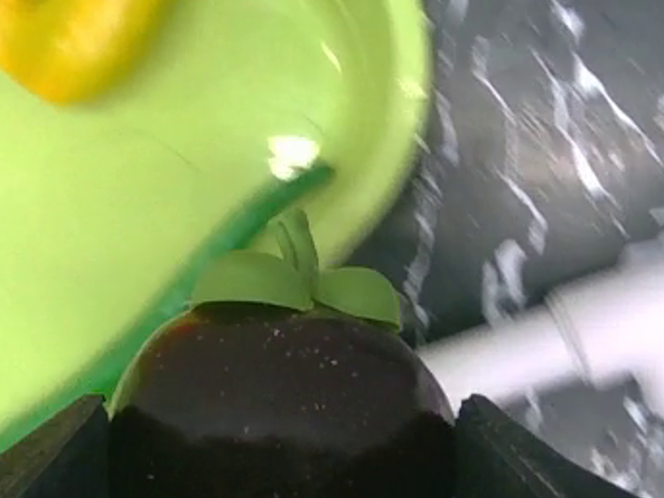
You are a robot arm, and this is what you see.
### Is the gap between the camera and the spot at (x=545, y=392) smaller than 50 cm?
Yes.

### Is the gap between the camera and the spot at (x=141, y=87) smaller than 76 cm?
Yes.

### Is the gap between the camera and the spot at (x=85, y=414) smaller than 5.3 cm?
No.

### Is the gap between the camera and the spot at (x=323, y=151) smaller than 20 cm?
No.

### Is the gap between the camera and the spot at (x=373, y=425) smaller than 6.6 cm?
No.

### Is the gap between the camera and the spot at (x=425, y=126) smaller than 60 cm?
Yes.

